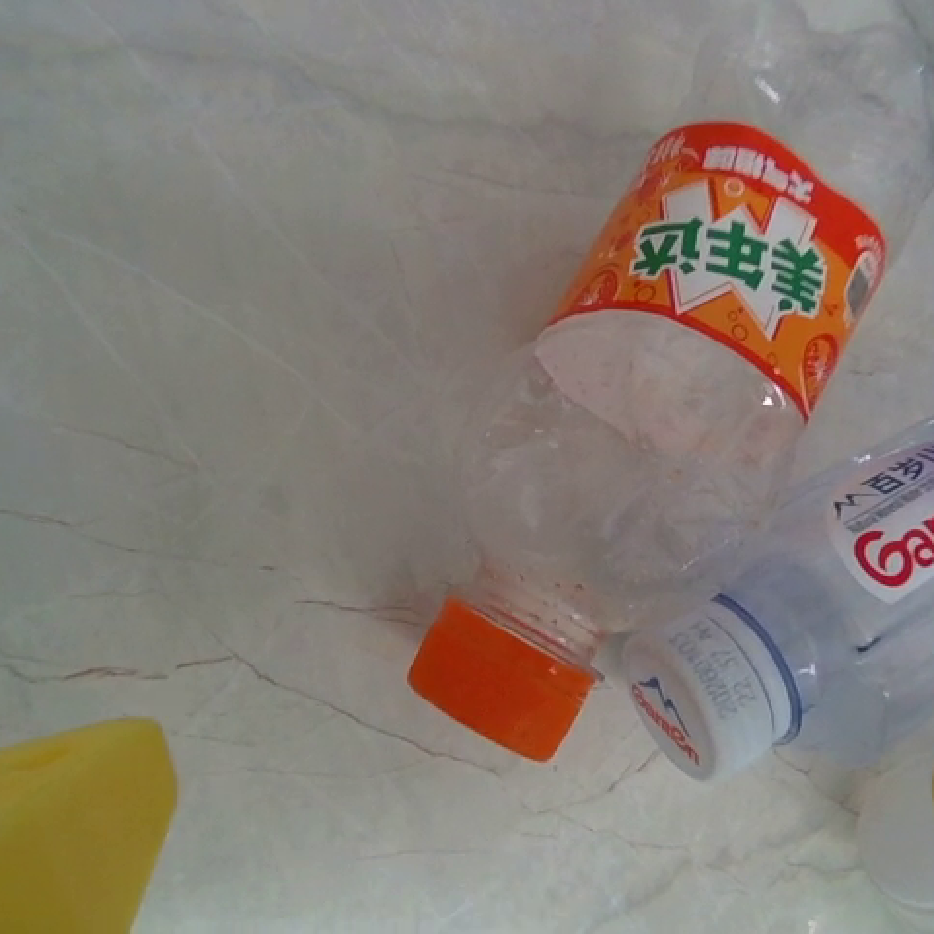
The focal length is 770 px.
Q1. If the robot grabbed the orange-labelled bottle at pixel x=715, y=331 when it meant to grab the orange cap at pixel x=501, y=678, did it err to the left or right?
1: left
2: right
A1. 2

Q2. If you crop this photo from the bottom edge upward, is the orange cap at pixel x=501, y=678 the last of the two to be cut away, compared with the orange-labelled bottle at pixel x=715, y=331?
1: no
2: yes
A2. 1

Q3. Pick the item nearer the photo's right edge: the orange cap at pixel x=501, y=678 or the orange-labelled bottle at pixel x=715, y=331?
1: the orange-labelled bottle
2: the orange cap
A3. 1

